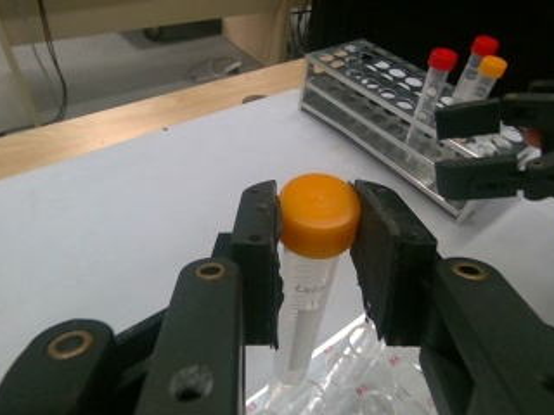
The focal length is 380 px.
Report the depth value at the spot at 347,298. Round it. Don't use digits. Twelve inches.
how far away is the spot at 425,294 from the camera in this shot
Round it. Don't use digits. Three inches.
For this image, determine the depth of the spot at 459,97. Round it. Don't use digits. Fifteen inches.
